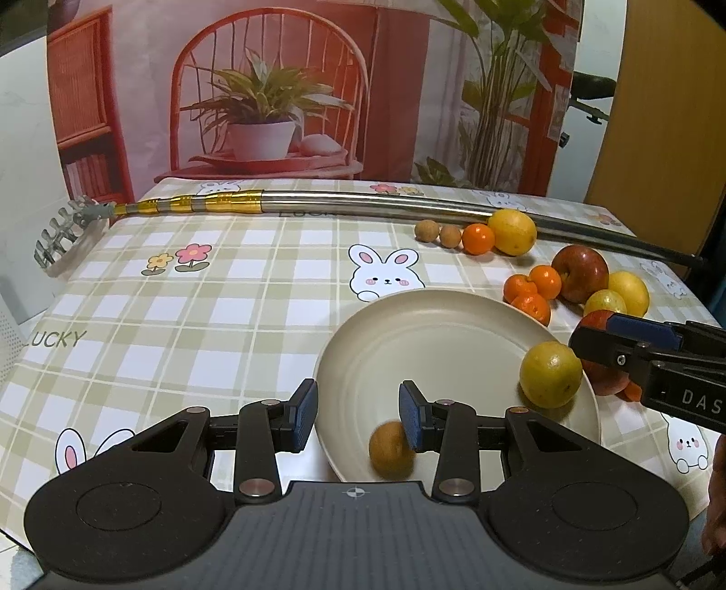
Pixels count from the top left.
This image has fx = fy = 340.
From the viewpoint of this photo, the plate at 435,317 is two hundred seventy-two millimetres away.
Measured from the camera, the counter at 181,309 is two hundred ninety-three millimetres away.
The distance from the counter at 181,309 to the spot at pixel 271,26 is six hundred twenty-one millimetres.
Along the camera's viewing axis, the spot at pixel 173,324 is two hundred seventy-seven millimetres out.
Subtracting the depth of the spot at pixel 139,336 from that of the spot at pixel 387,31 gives two hundred seventy-six millimetres.
